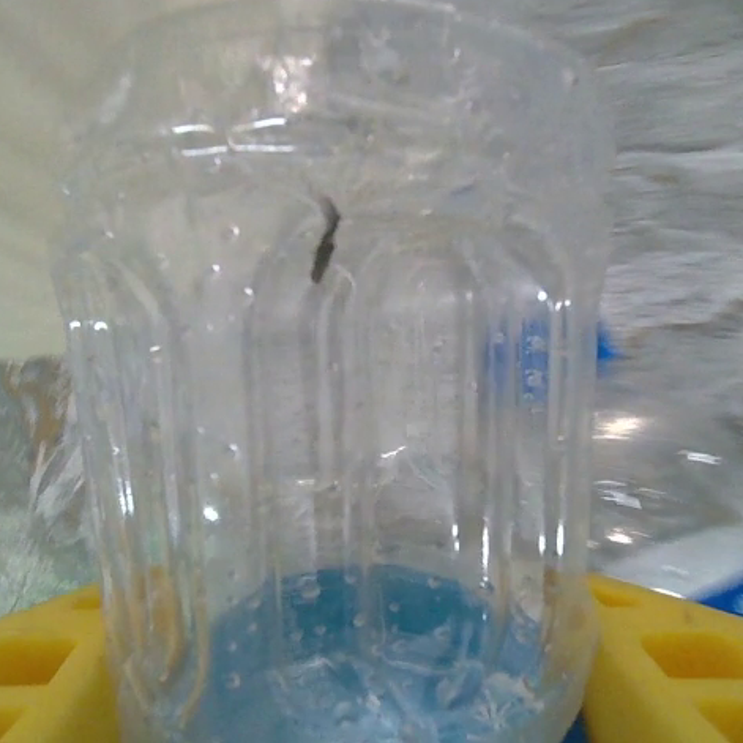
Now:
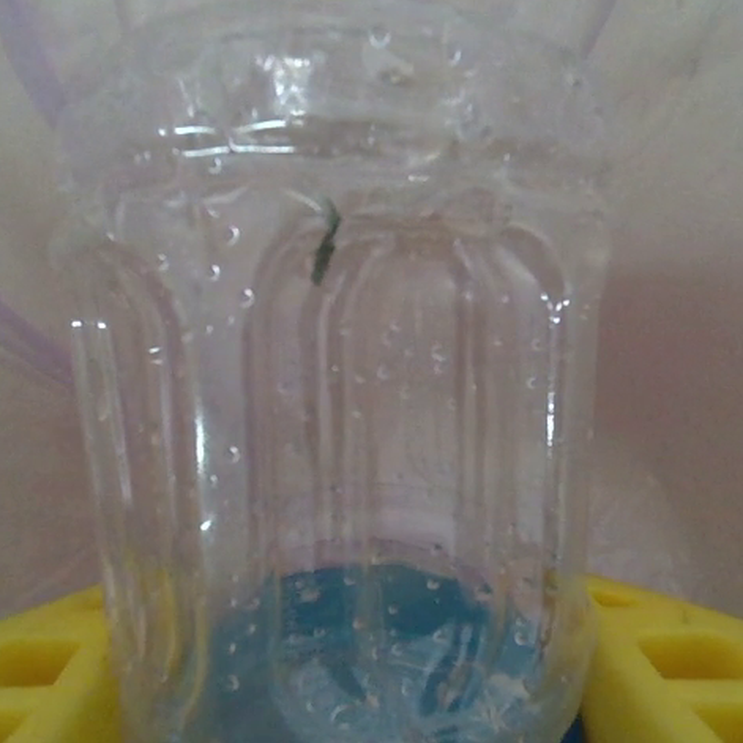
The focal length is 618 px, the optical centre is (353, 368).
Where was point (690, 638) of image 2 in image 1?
on the gripper
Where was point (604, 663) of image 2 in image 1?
on the gripper
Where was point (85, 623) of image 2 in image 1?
on the gripper
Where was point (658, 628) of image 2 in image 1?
on the gripper
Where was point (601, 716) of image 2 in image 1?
on the gripper
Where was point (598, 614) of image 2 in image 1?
on the gripper
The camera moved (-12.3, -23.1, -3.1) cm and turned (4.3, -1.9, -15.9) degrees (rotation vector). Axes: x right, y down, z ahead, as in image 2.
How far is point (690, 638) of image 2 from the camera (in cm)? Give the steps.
In image 1: it moves with the camera, so can't triangulate
Depth ~ 7.1 cm
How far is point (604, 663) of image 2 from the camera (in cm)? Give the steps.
In image 1: it moves with the camera, so can't triangulate
Depth ~ 7.4 cm
